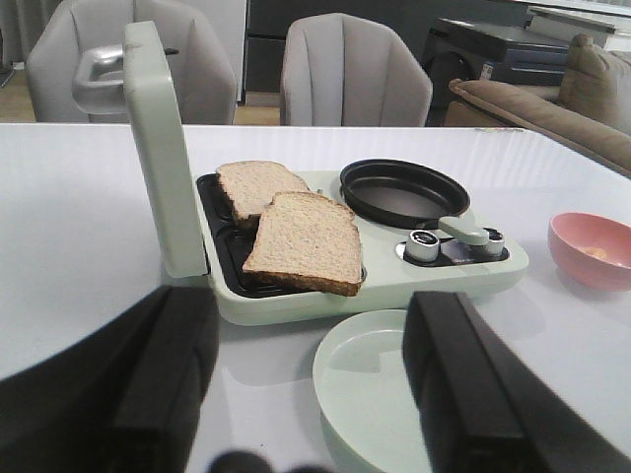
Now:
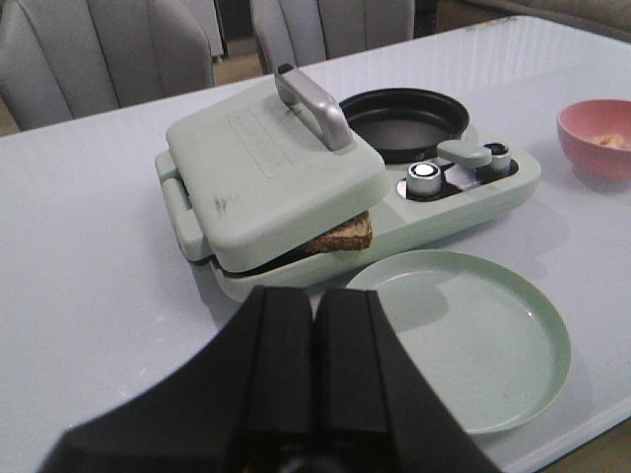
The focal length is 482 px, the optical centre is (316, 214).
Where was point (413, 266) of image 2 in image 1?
[397, 325]
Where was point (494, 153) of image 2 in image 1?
[490, 237]
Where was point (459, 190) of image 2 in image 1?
[453, 263]
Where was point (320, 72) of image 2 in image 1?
[337, 135]
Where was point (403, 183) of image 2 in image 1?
[402, 246]
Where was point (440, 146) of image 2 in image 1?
[442, 219]
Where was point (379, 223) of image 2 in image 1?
[373, 275]
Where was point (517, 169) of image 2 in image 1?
[507, 257]
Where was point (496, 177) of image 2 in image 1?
[487, 259]
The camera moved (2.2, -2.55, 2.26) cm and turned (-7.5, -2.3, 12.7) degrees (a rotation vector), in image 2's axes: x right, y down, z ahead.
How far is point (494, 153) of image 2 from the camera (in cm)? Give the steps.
Same point in image 1: (490, 237)
Lens distortion: small
Corrected for the turn = (490, 237) rotated by (7.5, 2.3, -12.7) degrees = (507, 132)
Parallax in y = 132 - 153 = -21 px
Pixels from centre = 132 - 214 = -82 px
Depth = (focal length × move down - pixels from centre × move ahead) / parallax = (482 × (-2.55) - (-82) × 2.26) / (-21) = (-1229.1 - (-185.32)) / (-21) = -1043.78 / (-21) = 49.7 cm
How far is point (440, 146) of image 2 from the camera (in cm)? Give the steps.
Same point in image 1: (442, 219)
Lens distortion: small
Corrected for the turn = (442, 219) rotated by (7.5, 2.3, -12.7) degrees = (455, 125)
Parallax in y = 125 - 146 = -21 px
Pixels from centre = 125 - 214 = -89 px
Depth = (focal length × move down - pixels from centre × move ahead) / parallax = (482 × (-2.55) - (-89) × 2.26) / (-21) = (-1229.1 - (-201.14)) / (-21) = -1027.96 / (-21) = 49.0 cm
